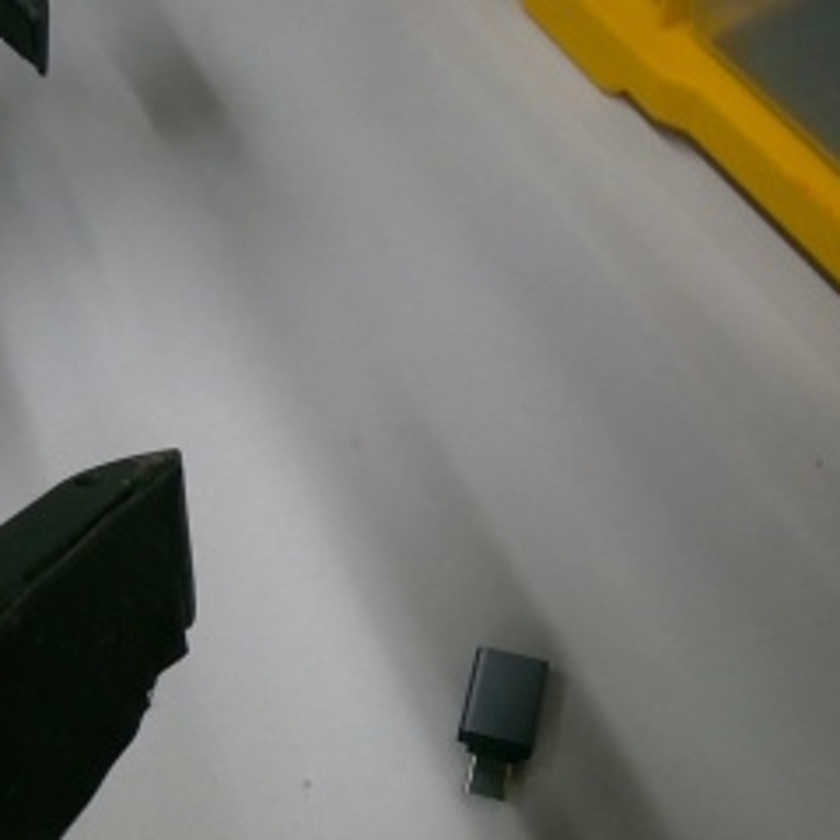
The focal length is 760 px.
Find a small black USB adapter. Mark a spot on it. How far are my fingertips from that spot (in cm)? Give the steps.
Where the fingertips would meet: at (542, 464), depth ≈ 11.2 cm
Small black USB adapter: at (502, 698), depth ≈ 14.6 cm
Forward = object depth − fingertip depth = 14.6 − 11.2 = 3.4 cm
Right of the fingertips ≈ -0.5 cm
Down from the fingertips ≈ 4.7 cm
Total distance = √(forward² + right² + down²) = √(3.4² + (-0.5)² + 4.7²) = 5.8 cm
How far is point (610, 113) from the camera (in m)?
0.223
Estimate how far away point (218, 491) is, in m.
0.179
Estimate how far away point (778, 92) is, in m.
0.180
